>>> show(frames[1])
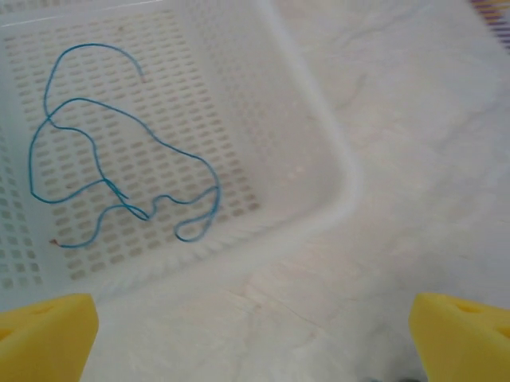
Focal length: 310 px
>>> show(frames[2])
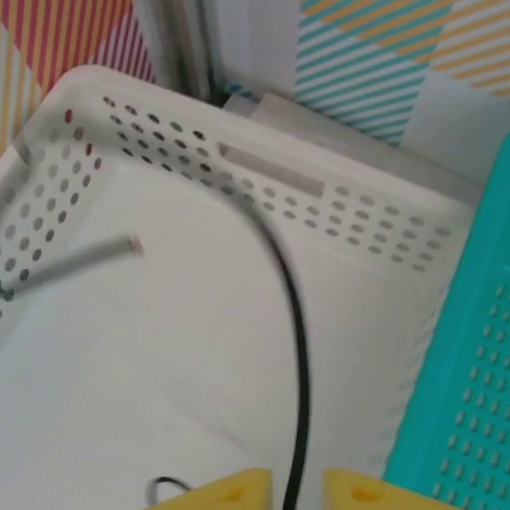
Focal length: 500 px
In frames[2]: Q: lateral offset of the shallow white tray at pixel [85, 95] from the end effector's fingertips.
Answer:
Something like 12.0 centimeters to the left.
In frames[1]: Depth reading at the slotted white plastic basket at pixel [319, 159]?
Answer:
It's about 22.7 centimeters away.
